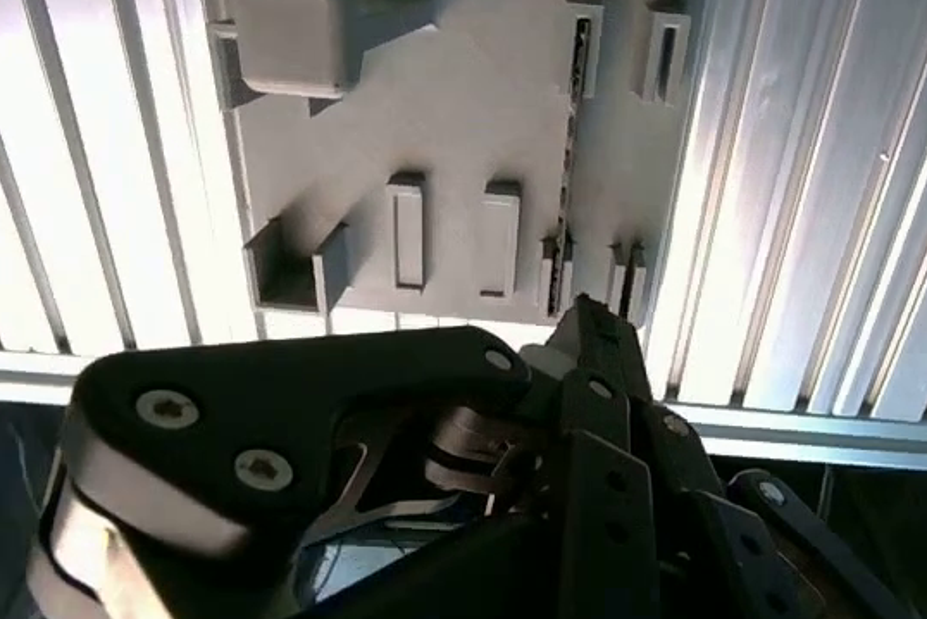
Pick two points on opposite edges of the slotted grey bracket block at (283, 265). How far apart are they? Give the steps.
True size: about 5.0 cm
Endpoints: (246, 263), (349, 269)
Size in pixels = sqrt((349 - 246)^2 + (269 - 263)^2) = 103 px
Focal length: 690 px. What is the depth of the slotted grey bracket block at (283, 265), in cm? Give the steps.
Distance = focal length * true size / size in pixels = 690 * 5.0 / 103 = 33.5 cm
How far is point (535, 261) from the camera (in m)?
0.355
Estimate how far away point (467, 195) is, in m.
0.337
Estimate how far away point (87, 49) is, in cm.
31.0
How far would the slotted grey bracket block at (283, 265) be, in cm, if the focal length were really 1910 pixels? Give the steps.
Distance = focal length * true size / size in pixels = 1910 * 5.0 / 103 = 92.7 cm
